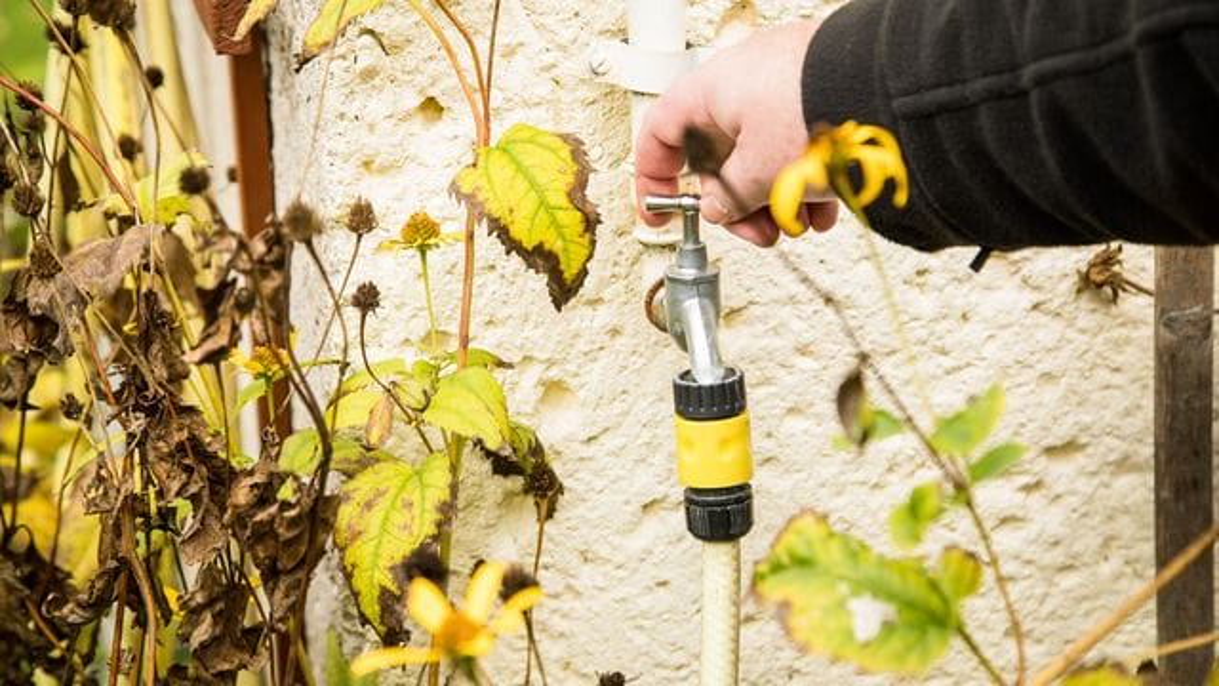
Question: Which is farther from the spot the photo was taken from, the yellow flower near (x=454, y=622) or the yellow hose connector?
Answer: The yellow hose connector

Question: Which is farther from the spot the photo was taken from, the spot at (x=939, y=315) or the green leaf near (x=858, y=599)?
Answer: The spot at (x=939, y=315)

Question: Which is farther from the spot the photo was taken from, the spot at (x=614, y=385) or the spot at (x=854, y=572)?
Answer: The spot at (x=614, y=385)

